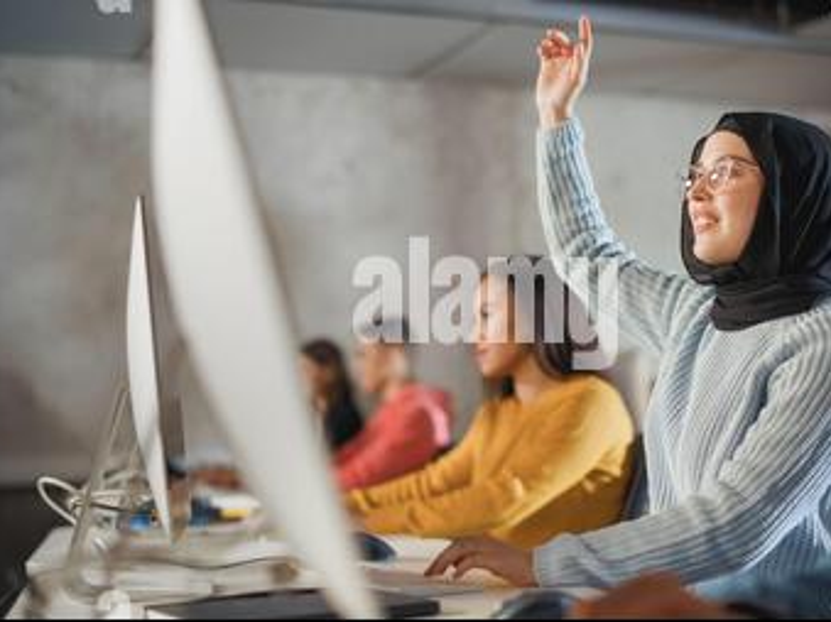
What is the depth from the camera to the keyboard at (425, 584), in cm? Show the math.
Edge pixels: (366, 574), (483, 591)
Physical span across the view ≈ 12.7 cm
Span in pixels = √((483 − 366)² + (591 − 574)²) = 118 px
Focal length ≈ 1230 px
Depth = focal length × physical span ÷ span in pixels = 1230 × 12.7 ÷ 118 = 132.4 cm
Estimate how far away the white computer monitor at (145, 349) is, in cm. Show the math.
Edge pixels: (134, 208), (181, 529)
Physical span across the view ≈ 34.8 cm
Span in pixels = √((181 − 134)² + (529 − 208)²) = 324 px
Depth = focal length × physical span ÷ span in pixels = 1230 × 34.8 ÷ 324 = 132.1 cm
